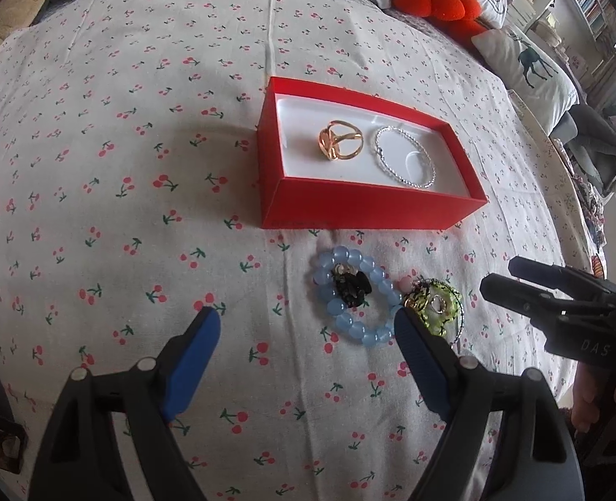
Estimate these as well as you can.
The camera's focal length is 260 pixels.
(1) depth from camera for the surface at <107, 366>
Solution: 0.11 meters
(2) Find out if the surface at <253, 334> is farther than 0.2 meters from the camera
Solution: no
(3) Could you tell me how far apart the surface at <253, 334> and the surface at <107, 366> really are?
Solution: 0.09 meters
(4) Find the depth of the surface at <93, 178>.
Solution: 0.13 meters
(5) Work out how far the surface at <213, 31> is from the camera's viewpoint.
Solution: 0.22 meters
